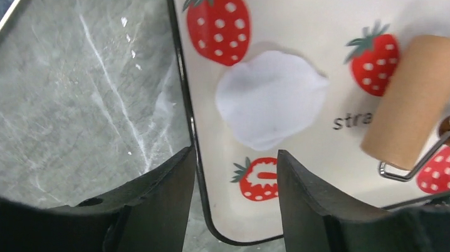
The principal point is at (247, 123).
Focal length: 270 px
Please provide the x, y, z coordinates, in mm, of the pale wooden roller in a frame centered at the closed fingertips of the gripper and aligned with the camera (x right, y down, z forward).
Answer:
(130, -49, 36)
